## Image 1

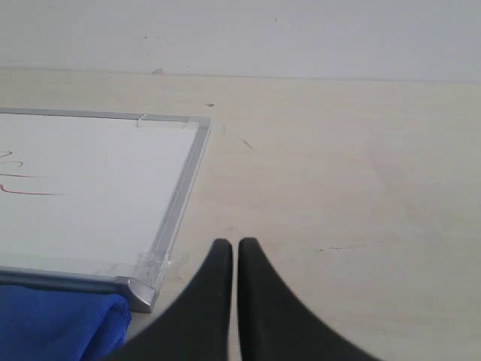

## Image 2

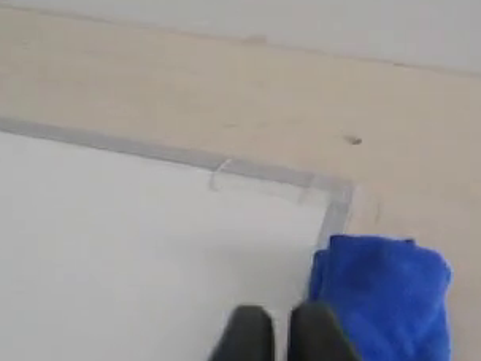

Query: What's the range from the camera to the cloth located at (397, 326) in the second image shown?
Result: 43.1 cm.
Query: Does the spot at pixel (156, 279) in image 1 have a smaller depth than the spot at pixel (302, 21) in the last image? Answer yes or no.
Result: Yes.
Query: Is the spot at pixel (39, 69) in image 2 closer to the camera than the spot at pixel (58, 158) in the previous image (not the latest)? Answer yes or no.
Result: No.
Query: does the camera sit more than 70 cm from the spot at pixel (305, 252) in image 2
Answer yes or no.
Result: No.
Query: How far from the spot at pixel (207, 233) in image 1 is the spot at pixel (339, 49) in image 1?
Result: 41.8 cm.
